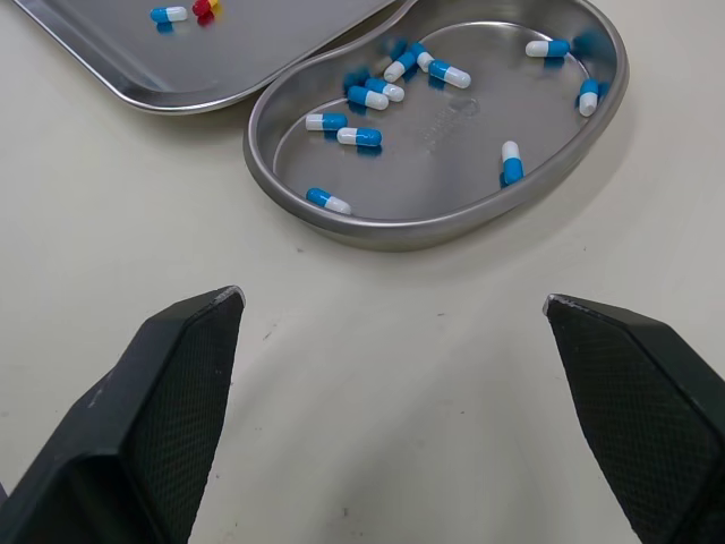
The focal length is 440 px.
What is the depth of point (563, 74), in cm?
21.2
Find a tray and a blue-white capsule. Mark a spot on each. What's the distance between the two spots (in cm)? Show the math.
Tray: pixel (416, 193), depth ≈ 18.4 cm
Blue-white capsule: pixel (442, 70), depth ≈ 21.2 cm
Offset in the image plane ≈ 6.7 cm
Depth offset = 21.2 - 18.4 = 2.8 cm
Straight-line distance = √(offset in the image plane² + depth offset²) = √(6.7² + 2.8²) = 7.3 cm
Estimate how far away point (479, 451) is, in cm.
13.1
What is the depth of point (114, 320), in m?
0.168
